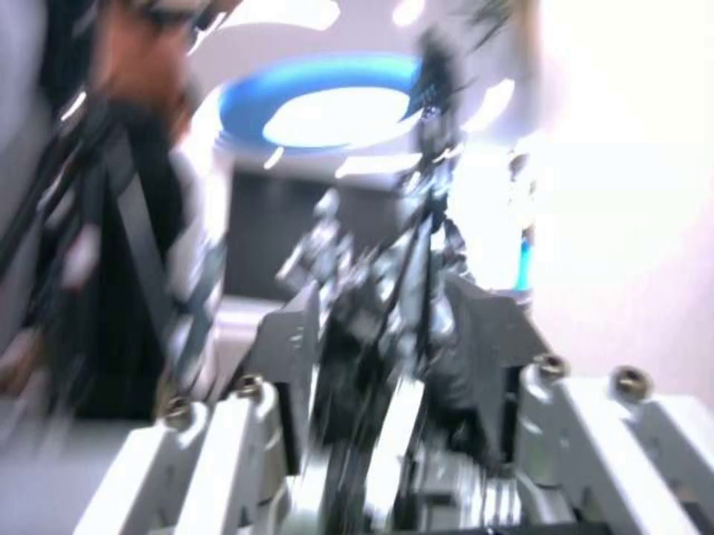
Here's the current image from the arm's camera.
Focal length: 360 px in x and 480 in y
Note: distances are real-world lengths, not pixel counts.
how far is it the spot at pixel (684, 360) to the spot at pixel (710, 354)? 1.2 in
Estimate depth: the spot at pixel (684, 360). 17.7 in
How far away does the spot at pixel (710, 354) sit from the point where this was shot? 16.6 in
